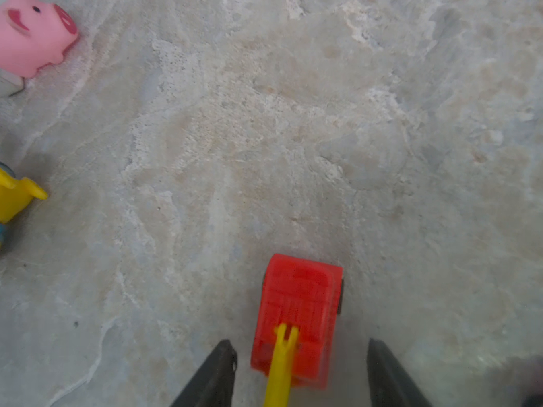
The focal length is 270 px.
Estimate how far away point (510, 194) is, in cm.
11.3
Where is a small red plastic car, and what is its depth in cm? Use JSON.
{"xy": [301, 286], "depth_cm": 9.3}
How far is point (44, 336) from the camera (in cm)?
12.7
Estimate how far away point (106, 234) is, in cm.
13.4
